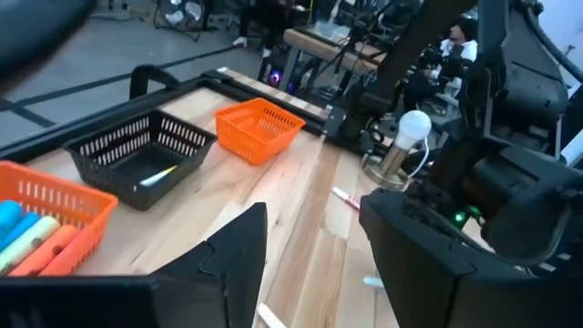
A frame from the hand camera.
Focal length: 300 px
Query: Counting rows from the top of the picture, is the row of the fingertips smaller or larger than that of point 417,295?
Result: Smaller.
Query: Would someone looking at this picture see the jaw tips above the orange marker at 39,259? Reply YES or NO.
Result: YES.
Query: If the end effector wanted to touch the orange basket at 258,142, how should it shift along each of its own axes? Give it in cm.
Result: Left by 6.7 cm, down by 6.9 cm and forward by 35.7 cm.
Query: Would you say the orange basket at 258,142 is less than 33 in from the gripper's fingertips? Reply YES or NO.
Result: YES.
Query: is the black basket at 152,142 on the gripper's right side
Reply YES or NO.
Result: NO.
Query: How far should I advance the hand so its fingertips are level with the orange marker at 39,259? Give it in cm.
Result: Approx. 10.8 cm.
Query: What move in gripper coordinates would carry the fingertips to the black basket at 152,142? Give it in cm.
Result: Left by 22.6 cm, down by 6.3 cm and forward by 33.7 cm.
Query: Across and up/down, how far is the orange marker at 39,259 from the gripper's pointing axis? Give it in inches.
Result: Left by 8.8 in and down by 4.0 in.
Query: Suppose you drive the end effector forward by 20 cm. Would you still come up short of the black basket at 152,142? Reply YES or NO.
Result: YES.
